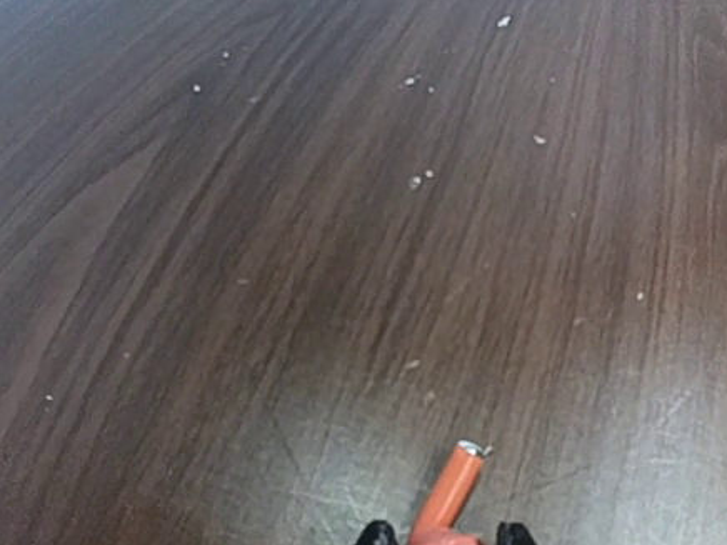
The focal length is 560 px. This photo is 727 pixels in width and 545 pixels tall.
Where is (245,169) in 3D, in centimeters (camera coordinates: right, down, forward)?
(-3.5, -3.0, 16.1)

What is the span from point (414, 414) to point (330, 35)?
0.152 m

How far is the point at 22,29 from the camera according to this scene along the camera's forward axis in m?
0.233

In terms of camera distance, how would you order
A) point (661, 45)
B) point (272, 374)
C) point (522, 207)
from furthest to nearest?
point (661, 45)
point (522, 207)
point (272, 374)

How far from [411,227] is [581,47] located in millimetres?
119

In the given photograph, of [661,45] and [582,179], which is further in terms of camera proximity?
[661,45]

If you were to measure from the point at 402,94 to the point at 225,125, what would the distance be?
59 mm

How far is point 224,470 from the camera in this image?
0.109 meters

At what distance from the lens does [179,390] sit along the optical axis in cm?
12.0

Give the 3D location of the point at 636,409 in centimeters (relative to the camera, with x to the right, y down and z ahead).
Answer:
(6.0, 3.1, 11.2)

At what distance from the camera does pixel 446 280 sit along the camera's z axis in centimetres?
13.5

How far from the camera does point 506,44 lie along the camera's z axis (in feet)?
0.653

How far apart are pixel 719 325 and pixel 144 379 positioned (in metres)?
0.141

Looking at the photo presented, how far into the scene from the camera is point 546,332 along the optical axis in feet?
0.409

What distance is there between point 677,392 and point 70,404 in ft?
0.463

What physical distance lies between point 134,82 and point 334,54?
77 mm

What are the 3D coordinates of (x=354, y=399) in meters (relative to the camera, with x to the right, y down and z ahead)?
(-0.002, 0.027, 0.118)

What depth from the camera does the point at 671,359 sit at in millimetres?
118

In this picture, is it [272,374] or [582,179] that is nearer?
[272,374]

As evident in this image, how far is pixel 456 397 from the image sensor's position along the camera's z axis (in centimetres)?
11.7

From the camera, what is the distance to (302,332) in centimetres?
12.8

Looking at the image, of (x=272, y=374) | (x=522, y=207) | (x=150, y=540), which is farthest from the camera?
(x=522, y=207)

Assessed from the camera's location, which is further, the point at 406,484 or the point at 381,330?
the point at 381,330
